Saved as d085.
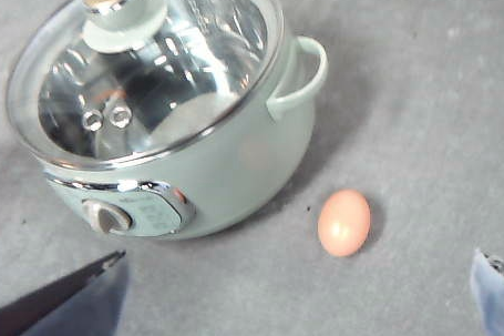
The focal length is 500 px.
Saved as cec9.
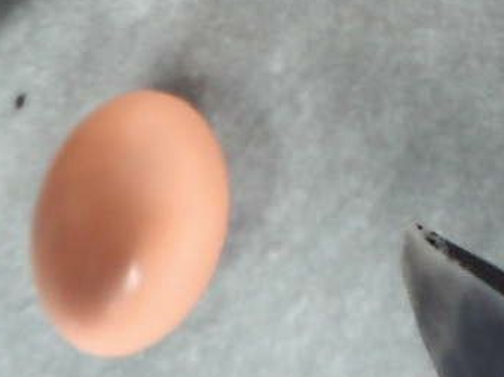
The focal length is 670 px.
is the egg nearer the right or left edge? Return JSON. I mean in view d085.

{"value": "right"}

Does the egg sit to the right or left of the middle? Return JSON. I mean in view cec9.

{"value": "left"}

